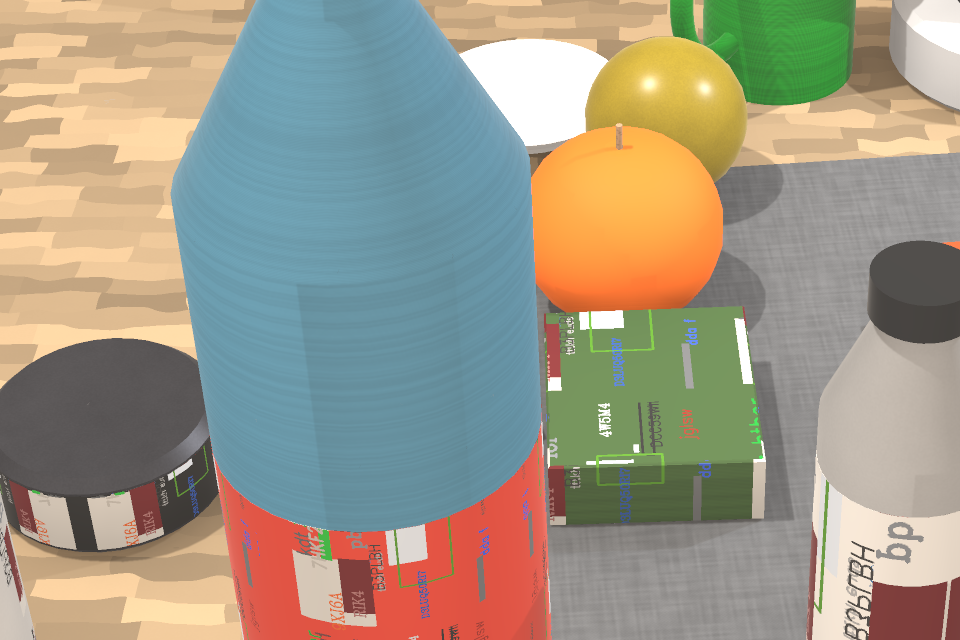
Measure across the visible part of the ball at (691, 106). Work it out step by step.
True size ≈ 6.4 cm
Edge pixels: (600, 70), (746, 128)
Apparent size = √((746 − 600)² + (128 − 70)²) = 157 px
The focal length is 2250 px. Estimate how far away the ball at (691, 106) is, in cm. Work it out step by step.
Depth = focal length × true size ÷ apparent size = 2250 × 6.4 ÷ 157 = 91.7 cm
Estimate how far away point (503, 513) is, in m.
0.58
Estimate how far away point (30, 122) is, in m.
1.02
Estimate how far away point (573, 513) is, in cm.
78.2
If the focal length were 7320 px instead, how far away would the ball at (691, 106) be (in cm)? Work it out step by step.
Depth = focal length × true size ÷ apparent size = 7320 × 6.4 ÷ 157 = 298.4 cm
